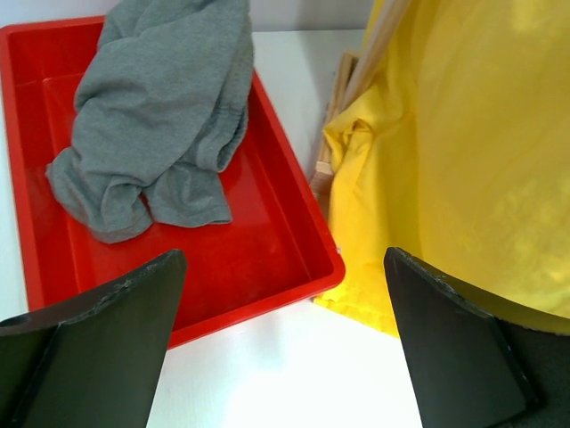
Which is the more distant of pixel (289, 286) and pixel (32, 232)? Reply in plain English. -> It would be pixel (289, 286).
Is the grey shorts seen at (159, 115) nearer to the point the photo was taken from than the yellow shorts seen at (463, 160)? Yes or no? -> No.
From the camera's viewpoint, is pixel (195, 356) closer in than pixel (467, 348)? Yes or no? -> No.
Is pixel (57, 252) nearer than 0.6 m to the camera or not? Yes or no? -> Yes.
